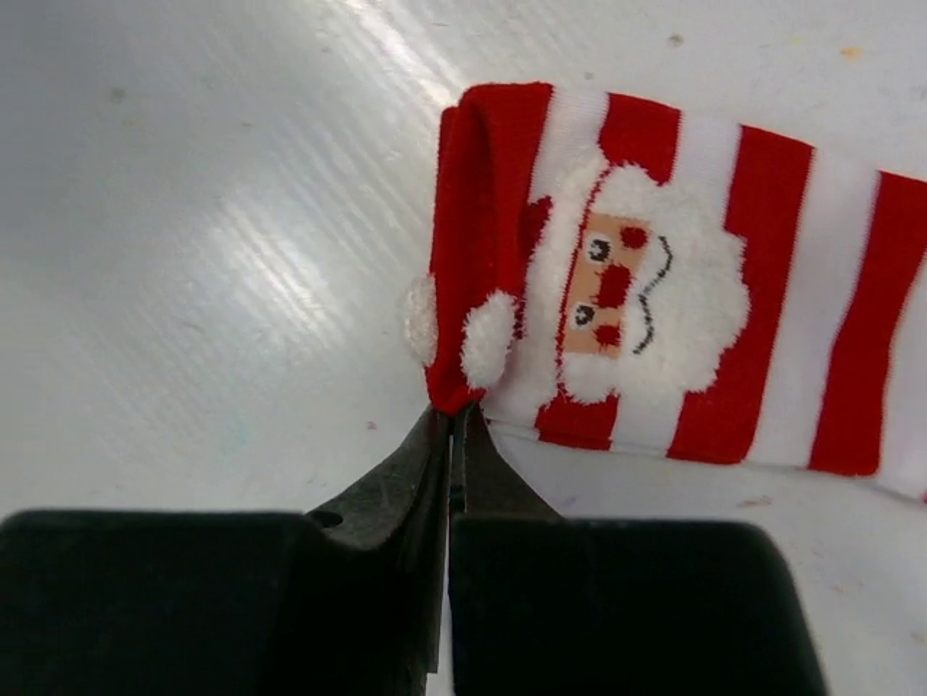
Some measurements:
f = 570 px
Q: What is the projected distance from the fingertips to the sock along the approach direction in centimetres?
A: approx. 2cm
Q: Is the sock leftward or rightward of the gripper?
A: right
